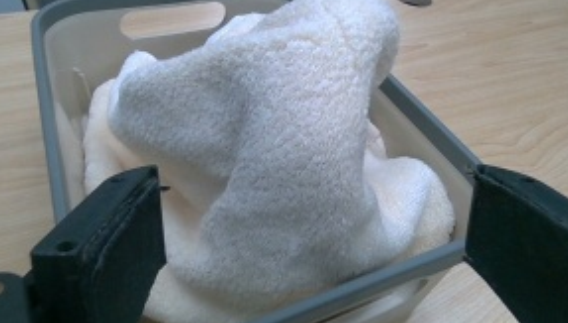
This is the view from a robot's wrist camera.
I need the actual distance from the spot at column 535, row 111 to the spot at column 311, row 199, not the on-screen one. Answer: 14.1 in
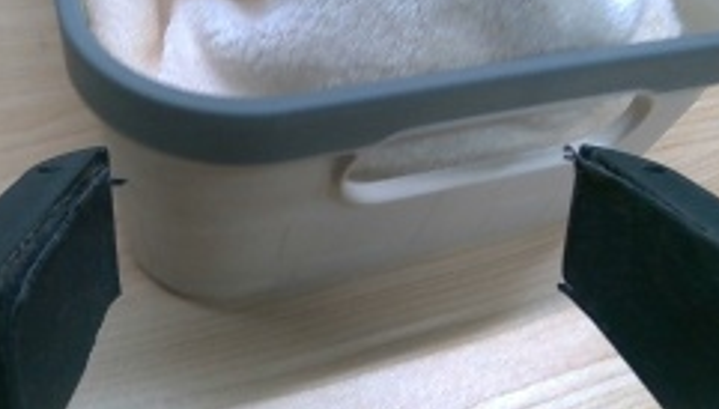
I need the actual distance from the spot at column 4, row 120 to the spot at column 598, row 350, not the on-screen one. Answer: 8.3 in
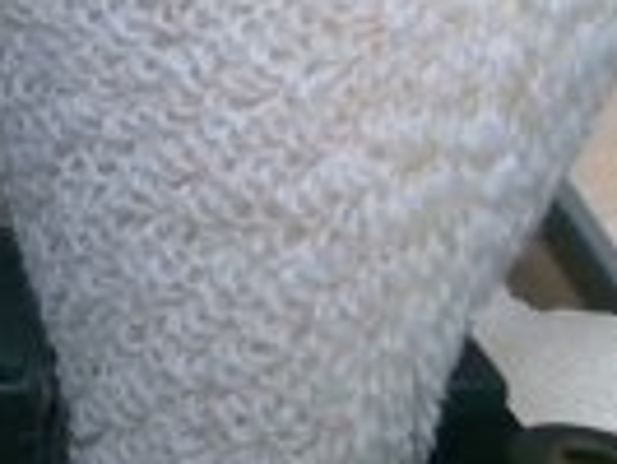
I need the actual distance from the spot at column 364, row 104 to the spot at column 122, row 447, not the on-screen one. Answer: 1.3 in
